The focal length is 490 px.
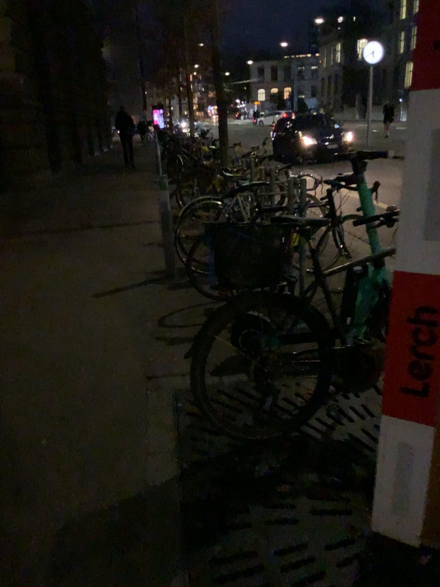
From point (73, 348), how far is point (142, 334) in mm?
465

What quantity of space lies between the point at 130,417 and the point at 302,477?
918 millimetres

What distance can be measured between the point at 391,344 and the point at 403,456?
41cm

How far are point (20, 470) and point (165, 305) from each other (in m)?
1.98

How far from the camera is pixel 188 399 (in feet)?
8.58

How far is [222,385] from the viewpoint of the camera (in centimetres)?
261

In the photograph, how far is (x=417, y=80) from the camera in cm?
129

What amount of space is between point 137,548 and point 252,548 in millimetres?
405

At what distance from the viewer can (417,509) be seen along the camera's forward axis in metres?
1.67

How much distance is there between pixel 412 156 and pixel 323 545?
134 centimetres

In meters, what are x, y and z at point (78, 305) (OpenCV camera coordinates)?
(-1.15, 0.15, 3.96)

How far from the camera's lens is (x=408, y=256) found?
4.70 feet

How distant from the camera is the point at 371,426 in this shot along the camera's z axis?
7.77 feet

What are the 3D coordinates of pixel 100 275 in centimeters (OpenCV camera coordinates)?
(-113, -11, 462)

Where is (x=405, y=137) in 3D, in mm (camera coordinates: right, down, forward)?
(515, -412, 1339)

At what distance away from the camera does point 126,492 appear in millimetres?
1965

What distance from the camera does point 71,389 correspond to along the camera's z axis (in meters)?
2.72

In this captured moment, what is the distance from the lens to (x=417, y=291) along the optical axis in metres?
1.44
